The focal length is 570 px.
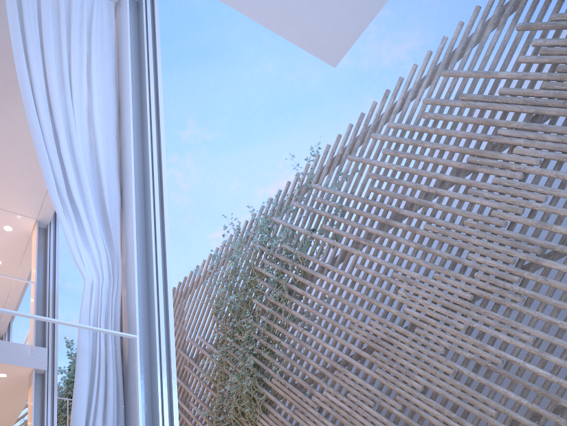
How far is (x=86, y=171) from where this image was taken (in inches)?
103

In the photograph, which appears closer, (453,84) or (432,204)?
(432,204)

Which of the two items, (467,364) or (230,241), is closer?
(467,364)

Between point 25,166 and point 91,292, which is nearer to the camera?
point 91,292

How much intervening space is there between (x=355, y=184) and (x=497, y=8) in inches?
47.0

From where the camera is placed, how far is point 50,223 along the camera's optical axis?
14.7 feet

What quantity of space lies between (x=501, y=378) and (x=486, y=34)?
2.04m

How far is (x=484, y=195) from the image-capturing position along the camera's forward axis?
3.44 metres

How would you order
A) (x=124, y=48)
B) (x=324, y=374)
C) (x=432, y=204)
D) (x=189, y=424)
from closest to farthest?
(x=124, y=48), (x=432, y=204), (x=324, y=374), (x=189, y=424)

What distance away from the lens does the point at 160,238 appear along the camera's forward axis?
8.16 feet

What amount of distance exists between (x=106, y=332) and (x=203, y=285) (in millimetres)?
3364

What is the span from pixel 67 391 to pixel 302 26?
5.62 m

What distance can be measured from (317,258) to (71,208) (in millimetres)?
2261

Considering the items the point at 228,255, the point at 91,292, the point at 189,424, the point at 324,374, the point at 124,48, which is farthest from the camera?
the point at 228,255

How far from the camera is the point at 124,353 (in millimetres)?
2211

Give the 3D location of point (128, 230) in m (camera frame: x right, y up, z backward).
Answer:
(-0.64, -0.06, -2.49)

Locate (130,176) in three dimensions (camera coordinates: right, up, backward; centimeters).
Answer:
(-64, 14, -262)

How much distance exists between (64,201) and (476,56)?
104 inches

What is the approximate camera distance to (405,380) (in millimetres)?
3299

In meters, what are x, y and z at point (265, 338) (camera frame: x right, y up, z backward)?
(-0.13, -0.92, -4.52)

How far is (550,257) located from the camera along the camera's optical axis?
305cm

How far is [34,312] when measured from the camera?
154 inches

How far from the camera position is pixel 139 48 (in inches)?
125
